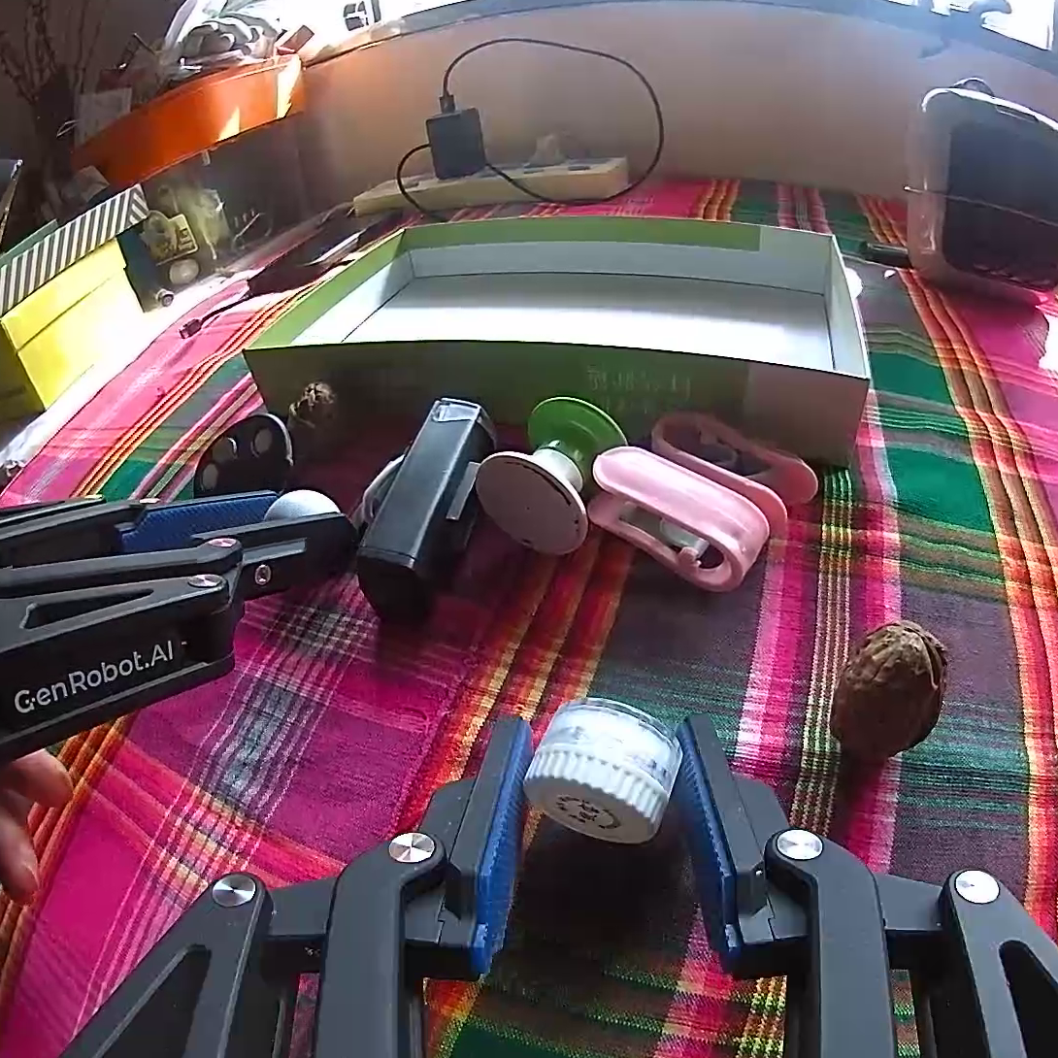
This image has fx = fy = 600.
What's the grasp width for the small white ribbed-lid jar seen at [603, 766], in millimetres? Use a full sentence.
For the small white ribbed-lid jar seen at [603, 766], the width is 25 mm.
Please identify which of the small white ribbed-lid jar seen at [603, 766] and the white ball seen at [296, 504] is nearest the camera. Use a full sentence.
Looking at the small white ribbed-lid jar seen at [603, 766] and the white ball seen at [296, 504], what sits nearer the lens is the small white ribbed-lid jar.
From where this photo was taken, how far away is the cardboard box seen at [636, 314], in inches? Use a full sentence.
The cardboard box seen at [636, 314] lies at roughly 10.2 in from the camera.
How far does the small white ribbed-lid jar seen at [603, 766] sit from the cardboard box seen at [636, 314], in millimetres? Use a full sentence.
The vector from the cardboard box seen at [636, 314] to the small white ribbed-lid jar seen at [603, 766] has a length of 224 mm.
